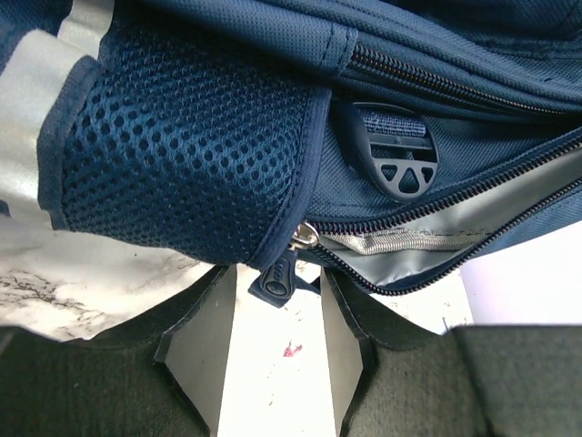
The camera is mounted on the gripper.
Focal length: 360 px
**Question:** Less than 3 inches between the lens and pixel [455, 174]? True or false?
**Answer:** False

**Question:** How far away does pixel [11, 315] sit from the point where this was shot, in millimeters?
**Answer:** 156

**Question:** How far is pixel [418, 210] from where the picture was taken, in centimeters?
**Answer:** 11.0

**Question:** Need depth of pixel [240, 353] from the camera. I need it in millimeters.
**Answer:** 252

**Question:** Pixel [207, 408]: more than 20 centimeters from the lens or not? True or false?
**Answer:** False

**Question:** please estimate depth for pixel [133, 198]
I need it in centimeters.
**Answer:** 9.2

